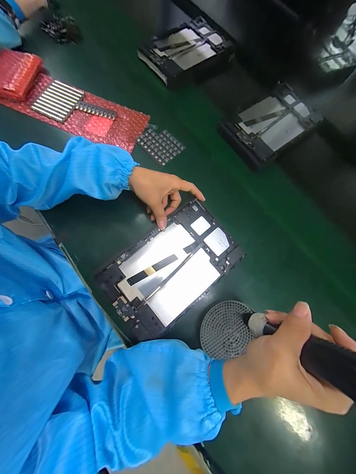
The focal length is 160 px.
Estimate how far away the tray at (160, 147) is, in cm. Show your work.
Edges: (145, 130), (175, 157)
Actual size ≈ 9.7 cm
Size in the image = √((175 − 145)² + (157 − 130)²) = 40 px
Depth = focal length × actual size ÷ size in the image = 160 × 9.7 ÷ 40 = 38.8 cm
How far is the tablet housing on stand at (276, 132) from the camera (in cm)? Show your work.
Edges: (235, 151), (303, 100)
Actual size ≈ 21.7 cm
Size in the image = √((303 − 235)² + (151 − 100)²) = 85 px
Depth = focal length × actual size ÷ size in the image = 160 × 21.7 ÷ 85 = 40.8 cm
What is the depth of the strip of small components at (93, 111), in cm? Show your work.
Edges: (76, 104), (116, 116)
Actual size ≈ 10.2 cm
Size in the image = √((116 − 76)² + (116 − 104)²) = 42 px
Depth = focal length × actual size ÷ size in the image = 160 × 10.2 ÷ 42 = 38.9 cm
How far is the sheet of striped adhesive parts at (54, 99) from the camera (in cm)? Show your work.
Edges: (69, 85), (46, 116)
Actual size ≈ 9.4 cm
Size in the image = √((69 − 46)² + (116 − 85)²) = 39 px
Depth = focal length × actual size ÷ size in the image = 160 × 9.4 ÷ 39 = 38.6 cm
